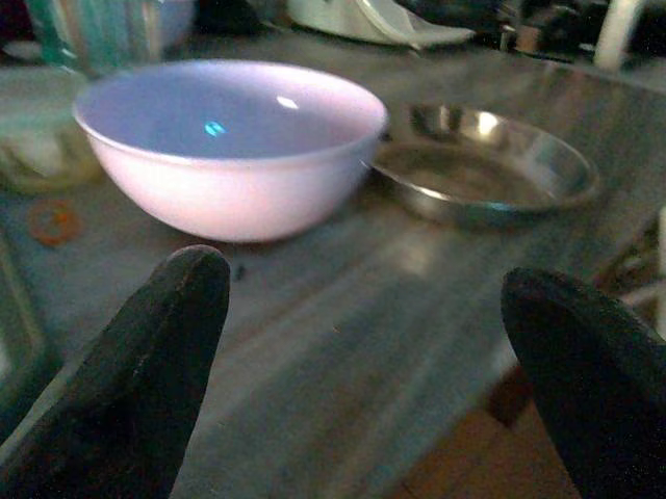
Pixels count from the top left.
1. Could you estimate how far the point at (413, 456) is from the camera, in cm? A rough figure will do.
Approx. 14 cm.
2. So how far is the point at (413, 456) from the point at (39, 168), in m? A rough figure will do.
Approx. 0.23 m.
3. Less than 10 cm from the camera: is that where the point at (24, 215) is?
Nope.
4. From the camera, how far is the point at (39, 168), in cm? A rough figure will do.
Approx. 22 cm.
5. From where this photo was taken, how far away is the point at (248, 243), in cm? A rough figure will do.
Approx. 22 cm.
